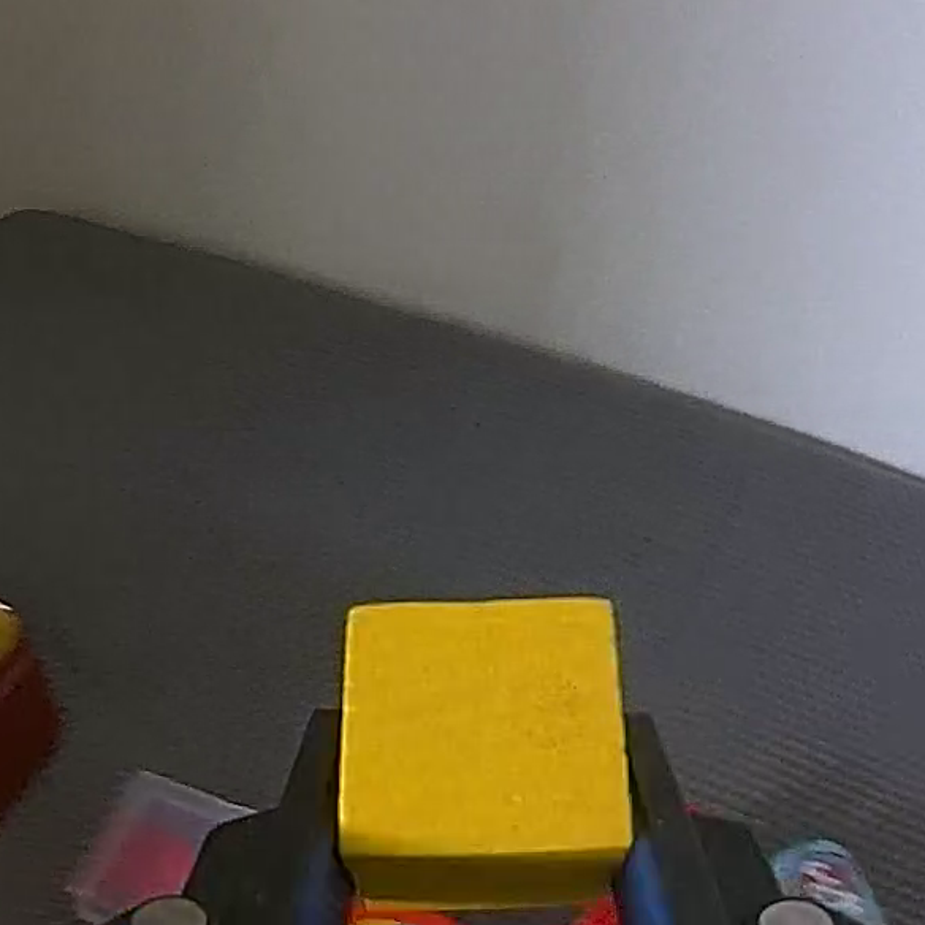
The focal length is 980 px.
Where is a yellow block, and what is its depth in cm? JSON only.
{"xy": [482, 745], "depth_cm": 10.0}
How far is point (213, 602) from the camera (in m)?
0.355
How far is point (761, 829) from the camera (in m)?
0.285
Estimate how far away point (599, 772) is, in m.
0.097
